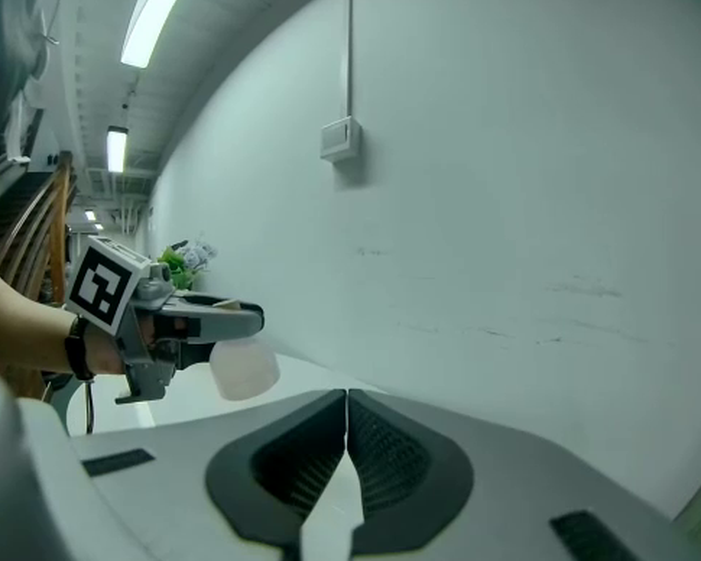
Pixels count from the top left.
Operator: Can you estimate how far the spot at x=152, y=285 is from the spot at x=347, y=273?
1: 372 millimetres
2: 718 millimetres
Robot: 1
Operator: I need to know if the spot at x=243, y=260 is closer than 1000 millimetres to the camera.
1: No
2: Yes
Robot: 2
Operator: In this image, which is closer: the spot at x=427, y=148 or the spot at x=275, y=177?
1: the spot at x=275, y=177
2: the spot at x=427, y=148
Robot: 2
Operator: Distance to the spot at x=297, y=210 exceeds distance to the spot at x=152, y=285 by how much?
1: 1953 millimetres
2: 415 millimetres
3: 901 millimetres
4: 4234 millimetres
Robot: 2
